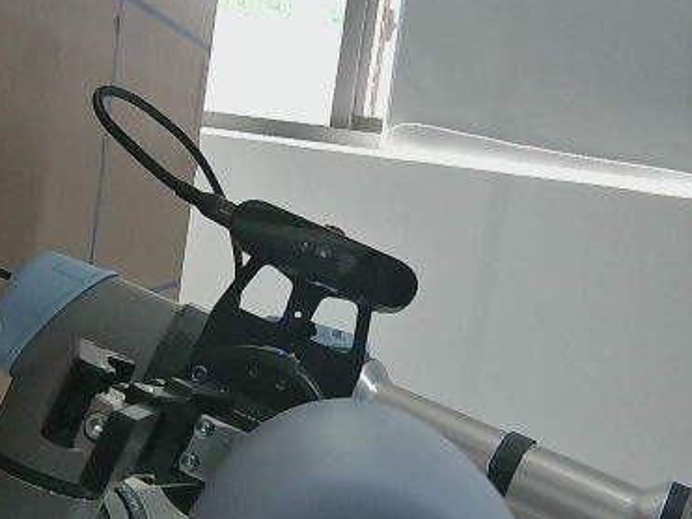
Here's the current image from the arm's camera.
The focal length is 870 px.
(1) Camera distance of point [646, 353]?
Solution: about 8.2 feet
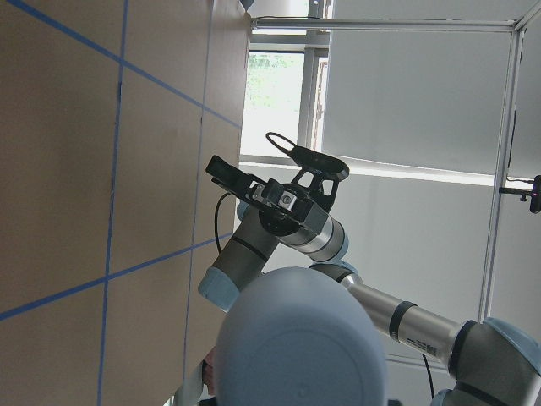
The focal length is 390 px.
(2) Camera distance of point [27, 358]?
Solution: about 1.9 feet
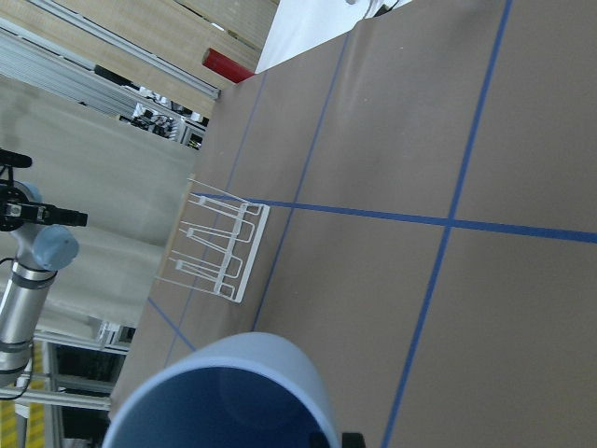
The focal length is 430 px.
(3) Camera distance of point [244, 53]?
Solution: about 6.6 feet
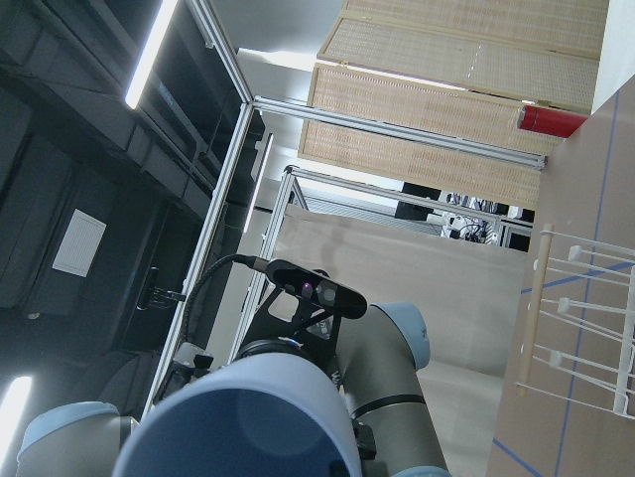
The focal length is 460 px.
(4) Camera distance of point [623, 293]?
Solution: about 2.5 feet
